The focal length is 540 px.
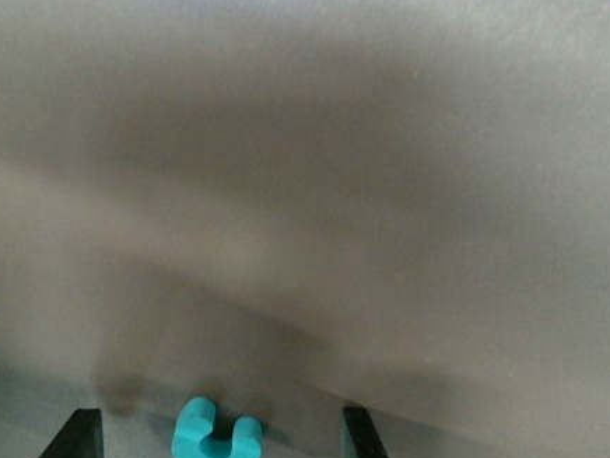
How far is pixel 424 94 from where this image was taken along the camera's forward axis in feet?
0.39

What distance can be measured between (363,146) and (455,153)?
0.02 metres

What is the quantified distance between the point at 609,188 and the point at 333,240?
6.2cm

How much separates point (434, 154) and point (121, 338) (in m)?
0.09

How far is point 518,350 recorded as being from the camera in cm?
14.3

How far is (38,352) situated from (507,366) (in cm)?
12.6

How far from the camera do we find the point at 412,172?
0.412ft

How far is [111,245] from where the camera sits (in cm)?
13.2

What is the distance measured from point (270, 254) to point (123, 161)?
4.2 centimetres

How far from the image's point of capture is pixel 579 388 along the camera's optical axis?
5.81 inches

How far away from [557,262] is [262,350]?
76mm

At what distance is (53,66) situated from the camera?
116mm

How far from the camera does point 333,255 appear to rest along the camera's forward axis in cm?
13.3

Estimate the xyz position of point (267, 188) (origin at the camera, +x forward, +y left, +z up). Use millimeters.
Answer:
(127, 9, 10)

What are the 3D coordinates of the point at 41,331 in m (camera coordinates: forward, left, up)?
(0.142, 0.072, -0.028)

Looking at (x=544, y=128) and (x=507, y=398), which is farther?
(x=507, y=398)

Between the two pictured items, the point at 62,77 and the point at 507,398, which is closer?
the point at 62,77

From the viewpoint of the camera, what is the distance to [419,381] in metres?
0.15

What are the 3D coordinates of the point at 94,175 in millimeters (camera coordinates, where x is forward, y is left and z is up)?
(126, 50, 13)

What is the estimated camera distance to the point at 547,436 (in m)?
0.15
